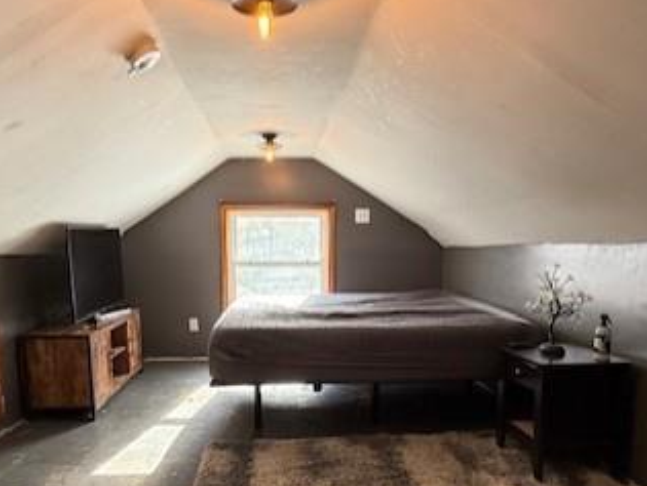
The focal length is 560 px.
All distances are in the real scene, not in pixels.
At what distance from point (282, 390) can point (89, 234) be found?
6.00 ft

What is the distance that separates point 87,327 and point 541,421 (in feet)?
9.75

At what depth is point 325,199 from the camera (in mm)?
5643

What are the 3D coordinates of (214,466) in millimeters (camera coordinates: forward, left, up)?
(2754, 563, -1158)

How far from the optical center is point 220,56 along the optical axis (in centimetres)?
277

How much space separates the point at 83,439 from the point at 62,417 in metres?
0.52

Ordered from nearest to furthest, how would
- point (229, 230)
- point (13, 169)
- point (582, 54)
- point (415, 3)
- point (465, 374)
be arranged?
point (582, 54) < point (415, 3) < point (13, 169) < point (465, 374) < point (229, 230)

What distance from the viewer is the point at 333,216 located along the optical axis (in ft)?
18.6

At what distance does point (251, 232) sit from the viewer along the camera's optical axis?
569cm

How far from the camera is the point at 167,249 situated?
5463mm

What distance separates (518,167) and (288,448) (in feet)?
6.19

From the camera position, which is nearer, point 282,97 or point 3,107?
point 3,107

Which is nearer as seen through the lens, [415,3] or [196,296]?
[415,3]

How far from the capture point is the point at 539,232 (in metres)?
3.51

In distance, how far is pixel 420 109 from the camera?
296 centimetres

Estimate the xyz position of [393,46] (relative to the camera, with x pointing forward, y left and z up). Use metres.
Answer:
(2.52, -0.29, 0.81)

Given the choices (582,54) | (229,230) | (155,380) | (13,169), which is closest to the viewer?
(582,54)

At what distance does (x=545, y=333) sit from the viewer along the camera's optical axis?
3.39 meters

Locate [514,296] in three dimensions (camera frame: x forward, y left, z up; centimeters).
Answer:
(404, -135, -41)

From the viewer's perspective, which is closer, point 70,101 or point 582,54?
point 582,54

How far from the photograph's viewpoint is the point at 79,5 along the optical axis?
1.87 meters

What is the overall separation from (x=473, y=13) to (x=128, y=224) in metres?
4.17

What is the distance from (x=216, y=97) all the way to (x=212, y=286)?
2.46m
